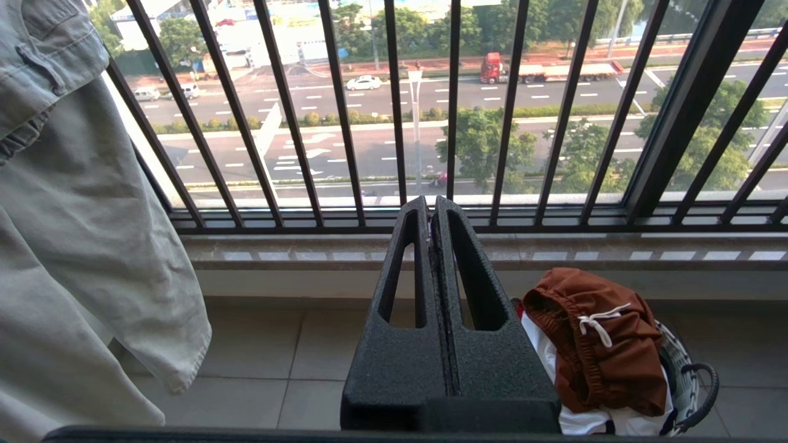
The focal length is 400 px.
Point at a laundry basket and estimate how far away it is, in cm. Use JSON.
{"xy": [693, 414], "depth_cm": 73.3}
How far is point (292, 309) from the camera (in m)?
1.380
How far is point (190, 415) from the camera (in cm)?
116.7
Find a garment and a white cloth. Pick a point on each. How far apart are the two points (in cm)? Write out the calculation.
Garment: pixel (592, 315), depth: about 79.3 cm
White cloth: pixel (583, 423), depth: about 75.1 cm
Offset in the image plane: about 19.7 cm
Depth offset = 79.3 - 75.1 = 4.2 cm
Total distance = sqrt(offset in the image plane^2 + depth offset^2) = sqrt(19.7^2 + 4.2^2) = 20.1 cm
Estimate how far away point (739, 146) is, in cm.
98.2
